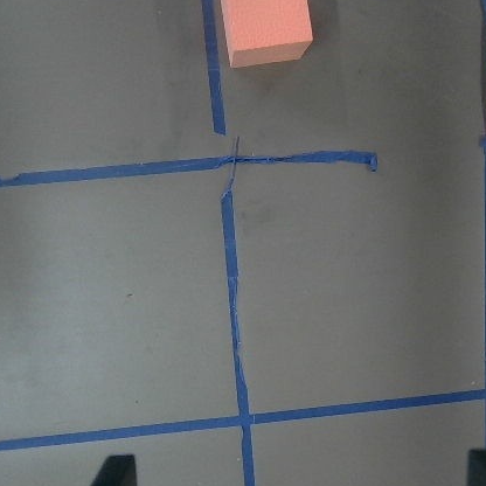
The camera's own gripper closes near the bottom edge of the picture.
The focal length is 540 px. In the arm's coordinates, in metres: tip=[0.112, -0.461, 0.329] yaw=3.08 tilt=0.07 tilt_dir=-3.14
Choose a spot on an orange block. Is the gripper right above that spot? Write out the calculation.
Orange block: at (268, 19)
Where the gripper would land: (247, 297)
Gap right in the picture ≈ 0.017 m
Gap up in the picture ≈ 0.216 m
Picture right, in the arm's axes = (cos(yaw), sin(yaw)) = (cos(3.08), sin(3.08)) = (-0.998, 0.062)
Picture up, in the arm's axes = (-sin(yaw), cos(yaw)) = (-0.062, -0.998)
Move = gap right × picture right + gap up × picture up = 0.017 × (-0.998, 0.062) + 0.216 × (-0.062, -0.998) = (-0.030, -0.215) m
Goal = tip + move = (0.112, -0.461) + (-0.030, -0.215) = (0.082, -0.676) m
Distance to move = √((-0.030)² + (-0.215)²) = 0.217 m
Lined up (within 0.02 m)? 0.217 ≥ 0.02, so no
